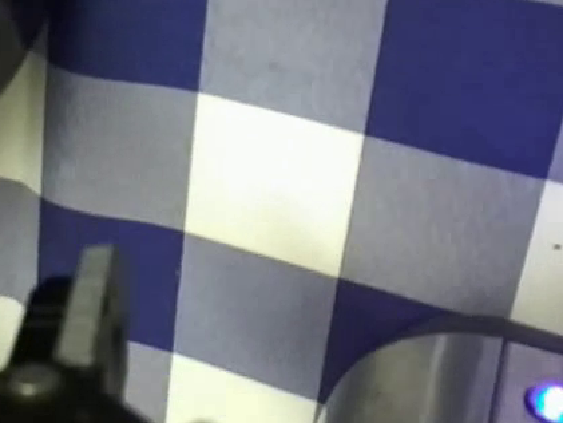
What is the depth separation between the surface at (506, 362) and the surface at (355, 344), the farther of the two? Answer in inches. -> 1.8 in.
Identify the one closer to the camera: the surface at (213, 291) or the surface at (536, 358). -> The surface at (536, 358).
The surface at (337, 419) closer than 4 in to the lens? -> No.
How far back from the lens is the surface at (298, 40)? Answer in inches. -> 9.1 in.
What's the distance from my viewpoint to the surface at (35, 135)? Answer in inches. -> 10.4 in.
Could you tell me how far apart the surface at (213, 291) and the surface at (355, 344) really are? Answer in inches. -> 1.6 in.
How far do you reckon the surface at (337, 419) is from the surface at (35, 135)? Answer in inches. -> 4.5 in.
